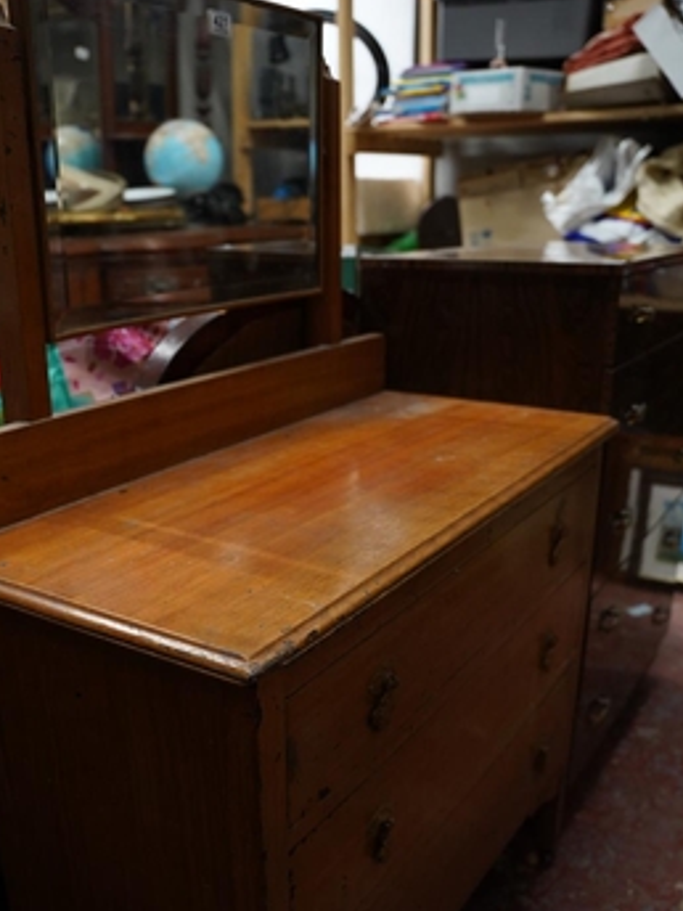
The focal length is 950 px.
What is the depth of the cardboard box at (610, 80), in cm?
243.9
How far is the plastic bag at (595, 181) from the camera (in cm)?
264.1
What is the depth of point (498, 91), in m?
2.586
